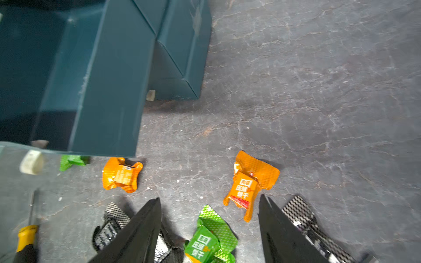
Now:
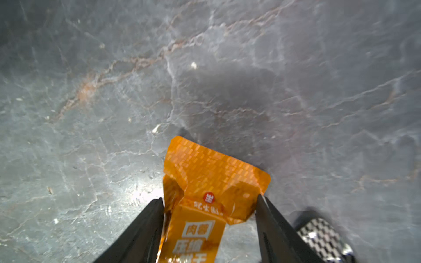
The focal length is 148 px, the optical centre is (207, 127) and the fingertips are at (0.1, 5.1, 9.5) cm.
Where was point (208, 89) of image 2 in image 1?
[252, 136]
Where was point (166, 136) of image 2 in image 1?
[233, 151]
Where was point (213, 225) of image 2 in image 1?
[252, 182]
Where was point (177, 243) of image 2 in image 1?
[237, 186]
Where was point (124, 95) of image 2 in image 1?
[220, 134]
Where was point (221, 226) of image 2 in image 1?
[255, 184]
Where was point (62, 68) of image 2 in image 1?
[200, 122]
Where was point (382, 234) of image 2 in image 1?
[333, 214]
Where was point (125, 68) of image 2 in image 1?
[222, 125]
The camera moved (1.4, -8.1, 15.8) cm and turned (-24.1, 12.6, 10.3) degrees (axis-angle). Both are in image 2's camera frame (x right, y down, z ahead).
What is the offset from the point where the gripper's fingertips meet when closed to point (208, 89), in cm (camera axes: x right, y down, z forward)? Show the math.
In image 1: (252, 136)
Lens distortion: small, but non-square pixels can throw off triangulation
Depth: about 9.7 cm
Right of the camera: about 0.1 cm
Down from the camera: about -2.3 cm
From the fingertips = (right, down, depth) - fingertips = (0.1, -2.3, 9.7) - (0.1, 5.1, 9.5) = (0.0, -7.4, 0.2) cm
Between the fingers? no
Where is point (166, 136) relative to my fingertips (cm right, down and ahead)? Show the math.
In image 1: (233, 151)
Lens distortion: small
Without the rotation = (233, 151) rotated by (24.1, -12.6, -10.3) degrees = (198, 86)
Disparity in y = 86 - 136 = -50 px
Pixels from centre = 86 - 127 = -41 px
Depth = (focal length * move down - pixels from centre * move ahead) / disparity = (148 * (-8.1) - (-41) * 15.8) / (-50) = (-1198.8 - (-647.8)) / (-50) = -551 / (-50) = 11.0 cm
Right of the camera = (x - centre x) * depth / focal length = (166 - 207) * 11.0 / 148 = -3.0 cm
Down from the camera = (y - centre y) * depth / focal length = (136 - 127) * 11.0 / 148 = 0.7 cm
From the fingertips = (right, down, depth) - fingertips = (-3.0, 0.7, 11.0) - (0.1, 5.1, 9.5) = (-3.1, -4.4, 1.5) cm
Between the fingers? no
